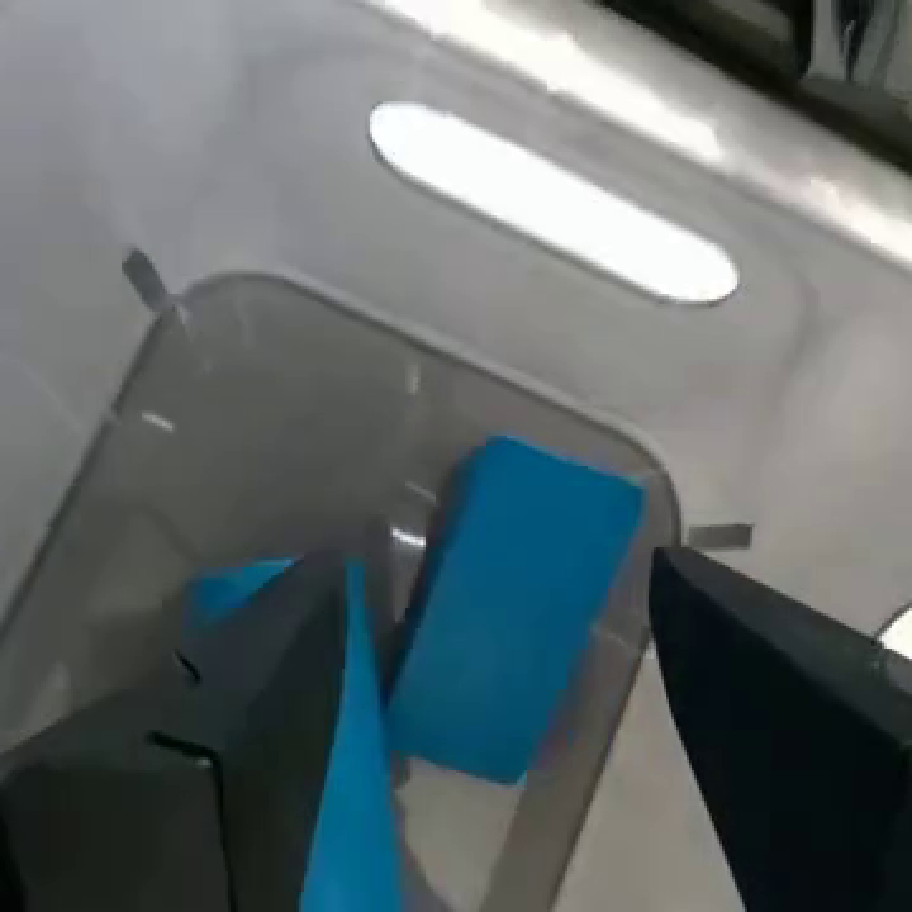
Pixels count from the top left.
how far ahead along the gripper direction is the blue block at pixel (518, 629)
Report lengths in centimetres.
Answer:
3.5
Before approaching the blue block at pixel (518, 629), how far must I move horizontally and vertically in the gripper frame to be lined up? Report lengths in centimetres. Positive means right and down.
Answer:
0.4, 2.9
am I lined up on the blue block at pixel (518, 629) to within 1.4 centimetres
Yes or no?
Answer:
no
